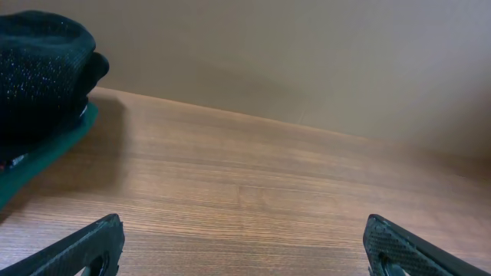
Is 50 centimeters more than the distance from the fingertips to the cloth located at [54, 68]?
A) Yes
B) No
A
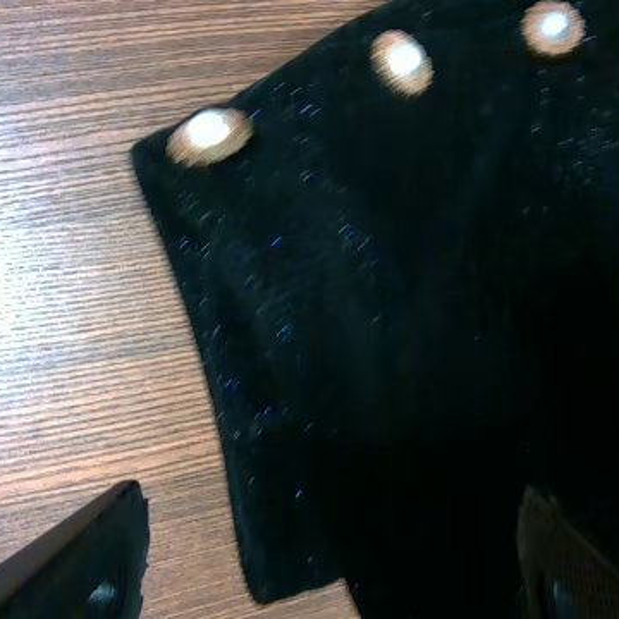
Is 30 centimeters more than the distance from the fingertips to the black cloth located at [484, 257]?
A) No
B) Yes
B
